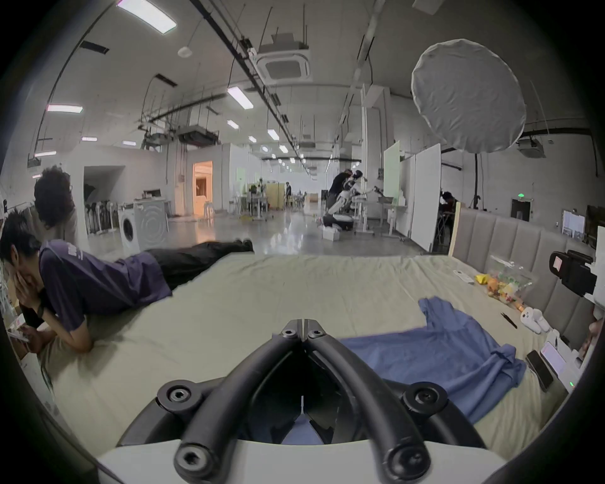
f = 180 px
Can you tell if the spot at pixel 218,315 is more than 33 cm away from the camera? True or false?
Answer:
true
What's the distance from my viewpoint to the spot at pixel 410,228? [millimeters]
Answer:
Somewhere near 3264 mm.
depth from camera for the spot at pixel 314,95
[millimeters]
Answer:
5102 mm from the camera.
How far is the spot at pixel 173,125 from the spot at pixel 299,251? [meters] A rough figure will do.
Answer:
About 7.14 m.
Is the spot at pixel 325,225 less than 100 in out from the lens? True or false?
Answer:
false
